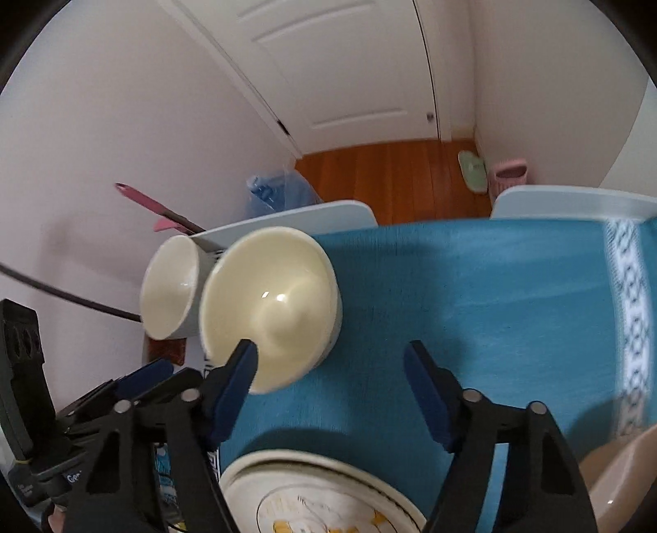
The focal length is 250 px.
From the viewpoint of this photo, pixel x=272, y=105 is 1.024 m away.
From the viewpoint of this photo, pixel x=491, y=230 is 0.172 m away.
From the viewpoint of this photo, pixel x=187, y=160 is 0.722 m away.
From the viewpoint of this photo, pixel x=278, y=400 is 0.201 m away.
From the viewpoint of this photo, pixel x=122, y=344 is 0.530 m away.
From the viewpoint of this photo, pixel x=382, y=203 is 1.106 m away.
